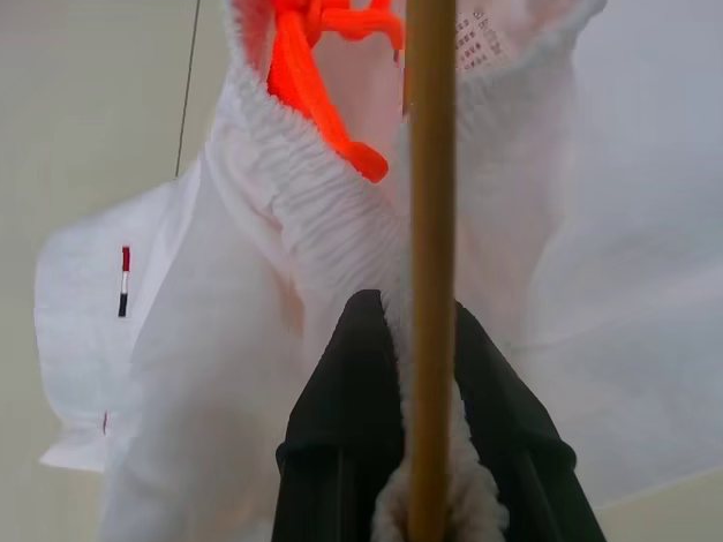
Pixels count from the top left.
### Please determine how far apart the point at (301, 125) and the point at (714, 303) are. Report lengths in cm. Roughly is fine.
15 cm

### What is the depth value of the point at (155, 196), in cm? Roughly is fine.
25 cm

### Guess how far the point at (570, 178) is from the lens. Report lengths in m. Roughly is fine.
0.16 m

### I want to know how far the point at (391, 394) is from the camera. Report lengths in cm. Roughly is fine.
6 cm

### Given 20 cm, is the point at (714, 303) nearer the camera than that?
yep

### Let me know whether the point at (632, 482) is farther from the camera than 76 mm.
yep

